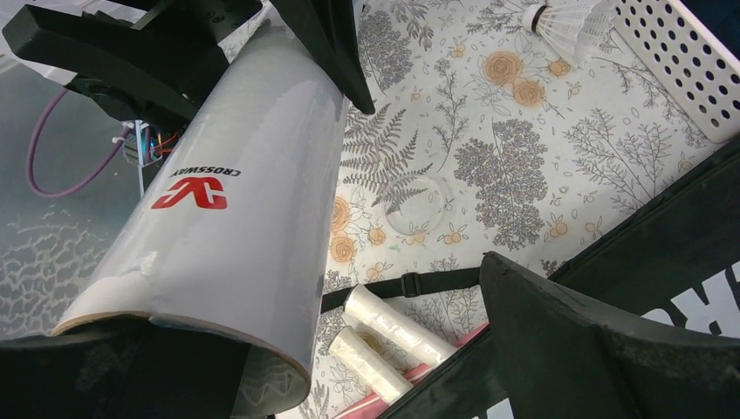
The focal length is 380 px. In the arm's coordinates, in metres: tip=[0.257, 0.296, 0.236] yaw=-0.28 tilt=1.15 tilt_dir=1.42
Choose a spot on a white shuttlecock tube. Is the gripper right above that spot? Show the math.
White shuttlecock tube: pixel (366, 307)
Going straight down, the gripper lands at: (440, 290)
Gap right in the image ≈ -0.063 m
Gap up in the image ≈ -0.016 m
Image right, in the arm's axes = (cos(yaw), sin(yaw)) = (cos(-0.28), sin(-0.28)) = (0.961, -0.276)
Image up, in the arm's axes = (-sin(yaw), cos(yaw)) = (0.276, 0.961)
Move = gap right × image right + gap up × image up = -0.063 × (0.961, -0.276) + (-0.016) × (0.276, 0.961) = (-0.065, 0.002) m
New position = tip + move = (0.257, 0.296) + (-0.065, 0.002) = (0.192, 0.298) m
Distance to move = √((-0.065)² + 0.002²) = 0.065 m
Lined up (within 0.02 m)? 0.065 ≥ 0.02, so no
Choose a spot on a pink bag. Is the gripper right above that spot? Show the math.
Pink bag: pixel (371, 401)
Going straight down, the gripper lands at: (440, 290)
Gap right in the image ≈ -0.066 m
Gap up in the image ≈ -0.100 m
Image right, in the arm's axes = (cos(yaw), sin(yaw)) = (cos(-0.28), sin(-0.28)) = (0.961, -0.276)
Image up, in the arm's axes = (-sin(yaw), cos(yaw)) = (0.276, 0.961)
Move = gap right × image right + gap up × image up = -0.066 × (0.961, -0.276) + (-0.100) × (0.276, 0.961) = (-0.091, -0.078) m
New position = tip + move = (0.257, 0.296) + (-0.091, -0.078) = (0.166, 0.218) m
Distance to move = √((-0.091)² + (-0.078)²) = 0.120 m
Lined up (within 0.02 m)? 0.120 ≥ 0.02, so no
